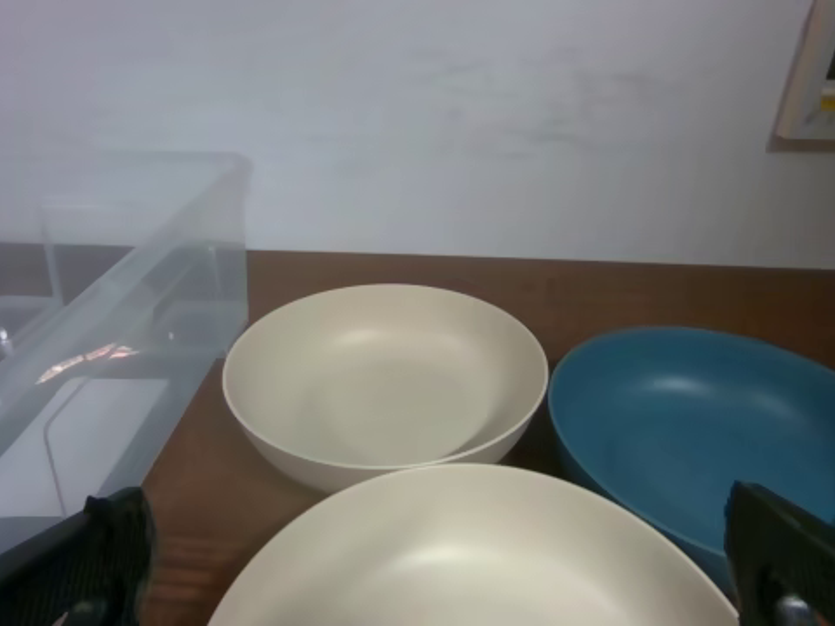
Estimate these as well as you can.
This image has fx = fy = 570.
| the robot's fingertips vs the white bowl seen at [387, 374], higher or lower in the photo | lower |
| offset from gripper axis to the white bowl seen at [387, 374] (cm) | 3 to the left, then 15 down |
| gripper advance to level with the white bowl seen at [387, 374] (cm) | 30 |
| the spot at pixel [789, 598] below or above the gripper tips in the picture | below |
